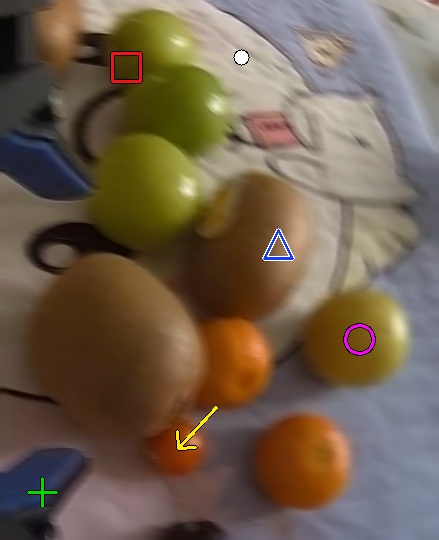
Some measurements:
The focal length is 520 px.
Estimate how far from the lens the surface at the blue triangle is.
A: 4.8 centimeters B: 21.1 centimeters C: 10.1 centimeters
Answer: B
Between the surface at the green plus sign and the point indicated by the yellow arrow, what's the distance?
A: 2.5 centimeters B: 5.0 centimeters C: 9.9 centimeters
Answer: C
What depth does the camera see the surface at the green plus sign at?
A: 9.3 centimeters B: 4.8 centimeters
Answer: A
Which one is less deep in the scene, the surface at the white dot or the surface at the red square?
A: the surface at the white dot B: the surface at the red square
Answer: B
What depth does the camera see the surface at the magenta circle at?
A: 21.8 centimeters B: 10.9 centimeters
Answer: A
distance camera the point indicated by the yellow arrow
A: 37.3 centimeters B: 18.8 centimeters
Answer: B
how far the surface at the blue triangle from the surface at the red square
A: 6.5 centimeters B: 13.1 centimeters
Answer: B
